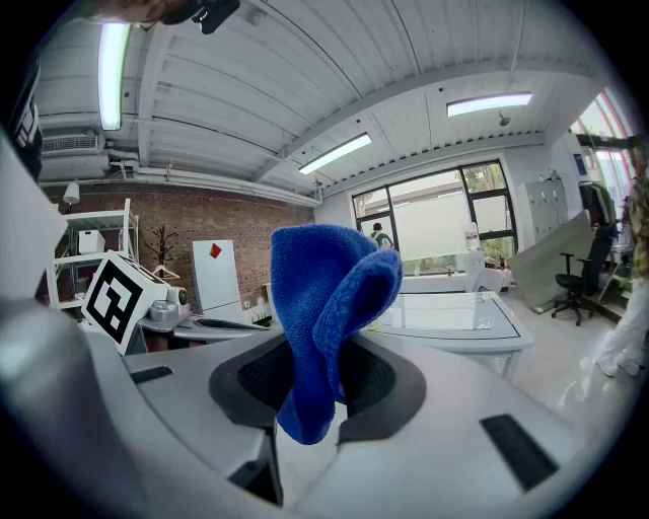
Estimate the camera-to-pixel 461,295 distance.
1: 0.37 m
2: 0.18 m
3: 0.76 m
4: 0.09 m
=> 3
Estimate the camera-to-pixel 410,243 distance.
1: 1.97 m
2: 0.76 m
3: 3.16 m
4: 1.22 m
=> 3
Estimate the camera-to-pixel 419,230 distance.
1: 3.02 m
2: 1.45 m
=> 1
